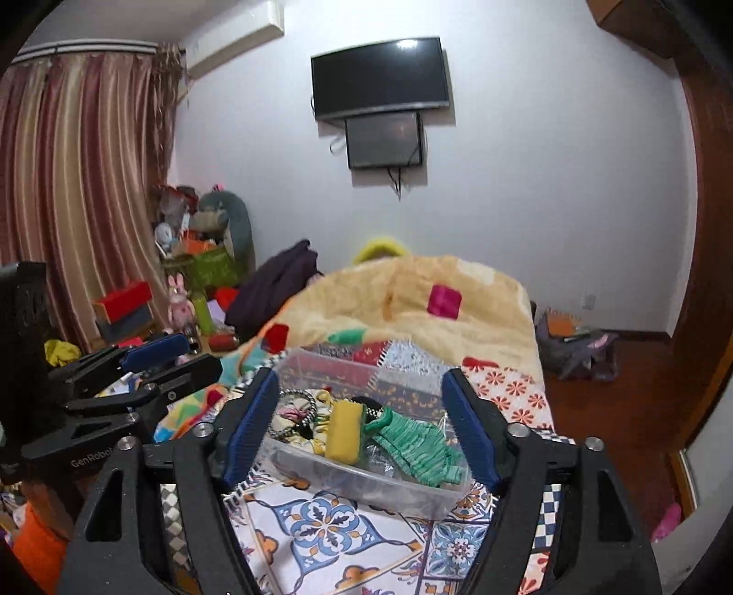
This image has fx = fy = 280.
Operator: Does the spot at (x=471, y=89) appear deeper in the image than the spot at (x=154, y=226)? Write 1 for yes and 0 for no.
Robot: 0
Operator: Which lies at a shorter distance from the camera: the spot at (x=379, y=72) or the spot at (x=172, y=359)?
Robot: The spot at (x=172, y=359)
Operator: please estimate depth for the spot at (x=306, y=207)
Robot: 1623 millimetres
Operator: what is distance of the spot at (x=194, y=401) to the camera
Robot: 588 millimetres
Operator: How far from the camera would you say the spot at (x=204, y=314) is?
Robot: 1065 millimetres
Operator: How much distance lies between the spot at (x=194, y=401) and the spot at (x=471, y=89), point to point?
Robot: 1727 millimetres
